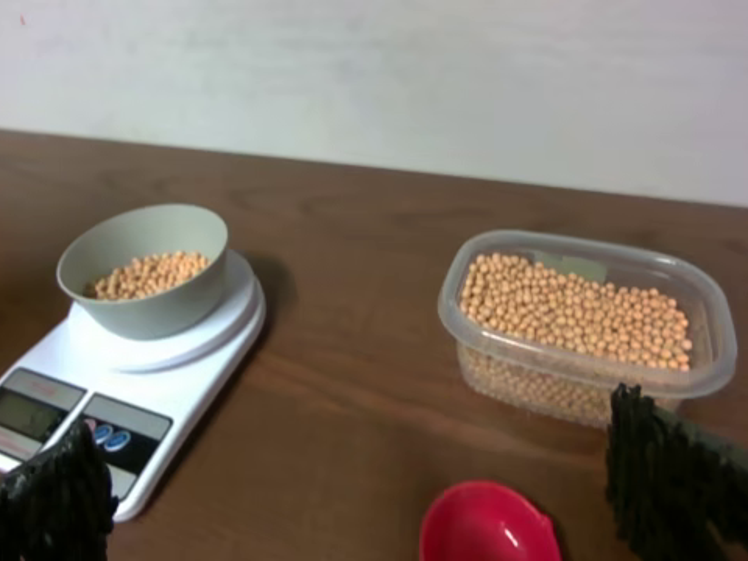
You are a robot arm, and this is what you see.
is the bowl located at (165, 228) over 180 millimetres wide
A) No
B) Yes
A
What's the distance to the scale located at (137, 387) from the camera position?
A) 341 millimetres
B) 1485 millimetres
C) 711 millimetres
A
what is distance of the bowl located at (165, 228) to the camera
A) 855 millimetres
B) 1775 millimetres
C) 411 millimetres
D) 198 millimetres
C
